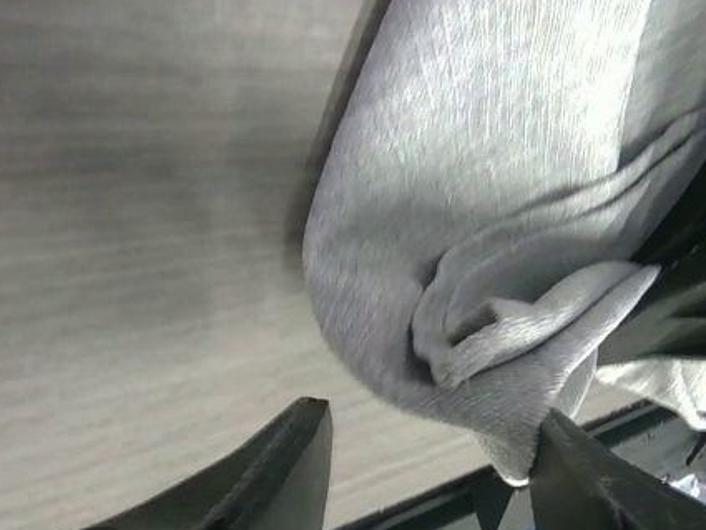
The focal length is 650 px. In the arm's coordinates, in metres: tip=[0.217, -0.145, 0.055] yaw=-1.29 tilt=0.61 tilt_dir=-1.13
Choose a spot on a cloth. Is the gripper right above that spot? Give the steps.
Cloth: at (545, 90)
Going straight down, the gripper lands at: (350, 322)
Gap right in the image ≈ 0.063 m
Gap up in the image ≈ 0.045 m
Image right, in the arm's axes = (cos(yaw), sin(yaw)) = (cos(-1.29), sin(-1.29)) = (0.277, -0.961)
Image up, in the arm's axes = (-sin(yaw), cos(yaw)) = (0.961, 0.277)
Move = gap right × image right + gap up × image up = 0.063 × (0.277, -0.961) + 0.045 × (0.961, 0.277) = (0.061, -0.048) m
Goal = tip + move = (0.217, -0.145) + (0.061, -0.048) = (0.278, -0.193) m
Distance to move = √(0.061² + (-0.048)²) = 0.078 m
Lined up (within 0.02 m)? 0.078 ≥ 0.02, so no
